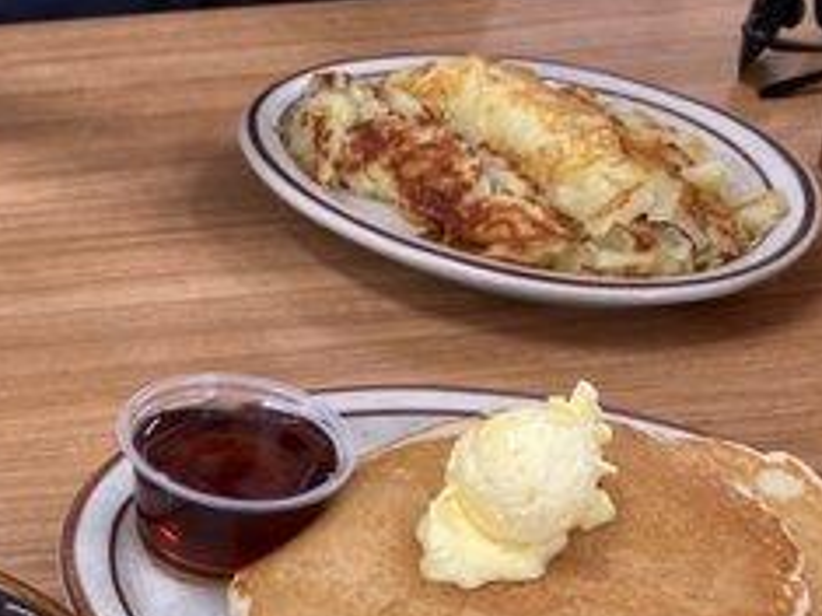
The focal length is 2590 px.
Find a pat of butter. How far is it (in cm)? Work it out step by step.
Location: (519, 491)
Edge pixels: (431, 579), (599, 411)
Span in pixels = sqrt((599 - 431)^2 + (579 - 411)^2) = 238 px
Physical span ≈ 6.1 cm
Depth = focal length * physical span / span in pixels = 2590 * 6.1 / 238 = 66.4 cm
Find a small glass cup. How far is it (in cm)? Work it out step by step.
Location: (229, 467)
Edge pixels: (138, 481), (351, 446)
Span in pixels = sqrt((351 - 138)^2 + (481 - 446)^2) = 216 px
Physical span ≈ 6.1 cm
Depth = focal length * physical span / span in pixels = 2590 * 6.1 / 216 = 73.1 cm
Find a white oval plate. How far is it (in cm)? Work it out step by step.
Location: (526, 278)
Edge pixels: (253, 166), (820, 215)
Span in pixels = sqrt((820 - 253)^2 + (215 - 166)^2) = 569 px
Physical span ≈ 20.0 cm
Depth = focal length * physical span / span in pixels = 2590 * 20.0 / 569 = 91.0 cm
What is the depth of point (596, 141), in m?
0.900
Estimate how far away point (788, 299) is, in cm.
88.6
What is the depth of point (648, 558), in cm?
67.4
